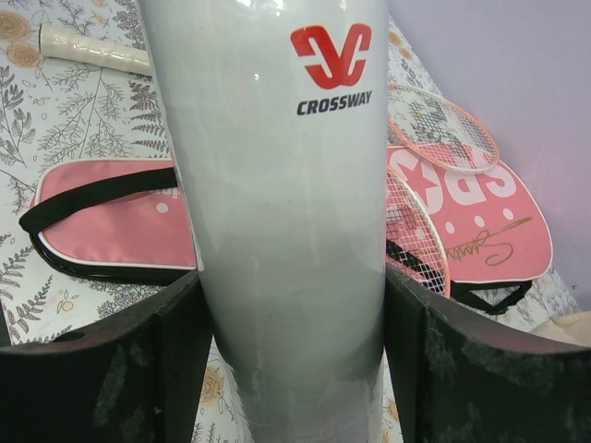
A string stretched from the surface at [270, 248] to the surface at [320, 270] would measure 1.5 centimeters.
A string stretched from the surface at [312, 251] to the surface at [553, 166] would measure 64.1 centimeters.
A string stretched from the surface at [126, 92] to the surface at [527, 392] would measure 43.2 centimeters.
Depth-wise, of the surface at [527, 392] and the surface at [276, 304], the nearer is the surface at [527, 392].
